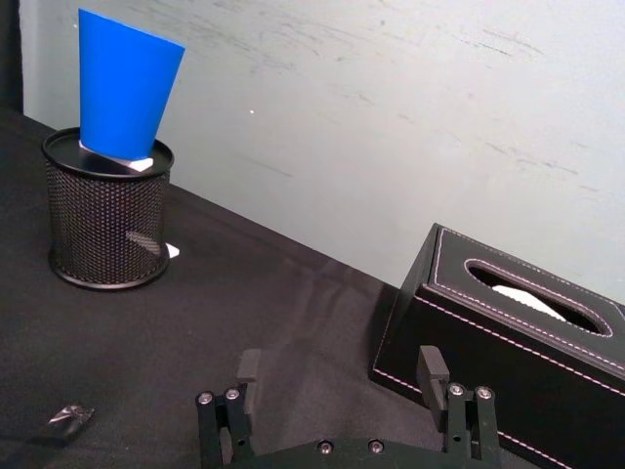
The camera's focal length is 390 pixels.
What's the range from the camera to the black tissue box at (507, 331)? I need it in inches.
Roughly 9.5 inches from the viewpoint.
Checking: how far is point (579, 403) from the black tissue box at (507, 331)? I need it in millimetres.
roughly 66 millimetres
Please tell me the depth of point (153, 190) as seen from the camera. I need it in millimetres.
Point (153, 190) sits about 267 millimetres away.
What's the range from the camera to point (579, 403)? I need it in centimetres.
Maybe 24.2 centimetres.
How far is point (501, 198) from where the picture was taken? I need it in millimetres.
Point (501, 198) sits about 637 millimetres away.
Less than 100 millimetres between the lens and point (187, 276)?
No.
